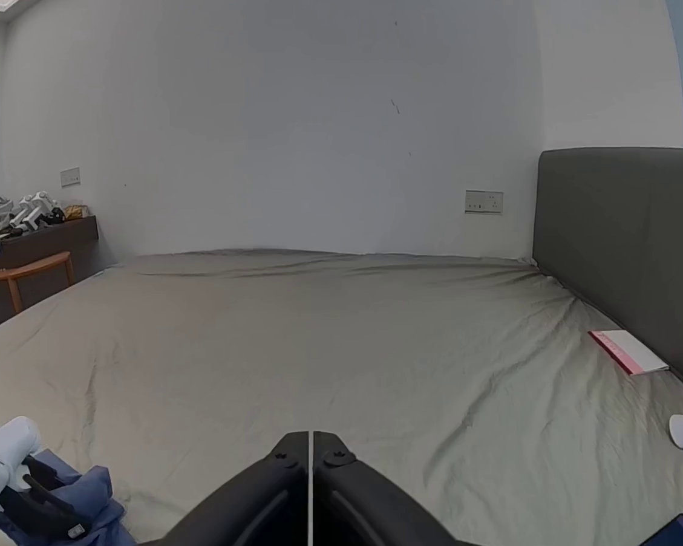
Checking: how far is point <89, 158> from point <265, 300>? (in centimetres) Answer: 144.0cm
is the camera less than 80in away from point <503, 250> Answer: Yes
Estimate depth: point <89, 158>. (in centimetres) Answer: 148.3cm
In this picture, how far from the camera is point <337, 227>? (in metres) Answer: 1.497m
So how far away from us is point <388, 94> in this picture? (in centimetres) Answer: 131.7cm
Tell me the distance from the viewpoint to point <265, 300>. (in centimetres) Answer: 100.5cm
